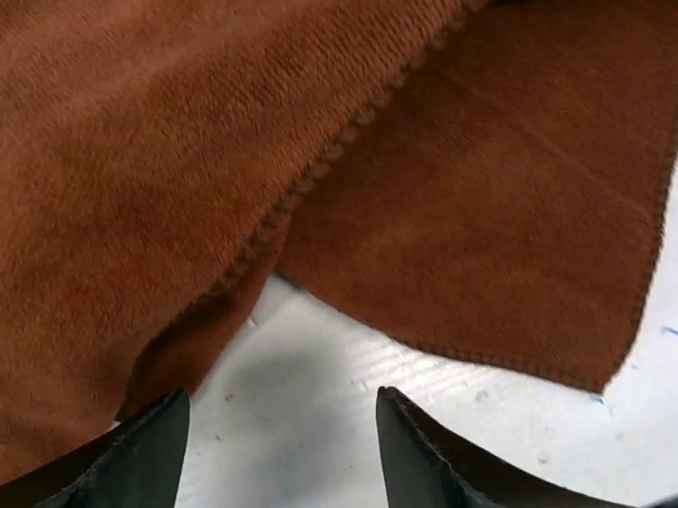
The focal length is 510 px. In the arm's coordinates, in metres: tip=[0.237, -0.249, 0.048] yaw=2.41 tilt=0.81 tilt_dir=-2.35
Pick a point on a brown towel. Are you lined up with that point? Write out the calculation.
Brown towel: pixel (105, 161)
Spot straight below the gripper: (283, 378)
Gap right in the picture ≈ -0.036 m
Gap up in the picture ≈ 0.056 m
Picture right, in the arm's axes = (cos(yaw), sin(yaw)) = (cos(2.41), sin(2.41)) = (-0.744, 0.668)
Picture up, in the arm's axes = (-sin(yaw), cos(yaw)) = (-0.668, -0.744)
Move = gap right × picture right + gap up × picture up = -0.036 × (-0.744, 0.668) + 0.056 × (-0.668, -0.744) = (-0.011, -0.066) m
New position = tip + move = (0.237, -0.249) + (-0.011, -0.066) = (0.226, -0.315) m
Distance to move = √((-0.011)² + (-0.066)²) = 0.067 m
Lined up (within 0.02 m)? 0.067 ≥ 0.02, so no
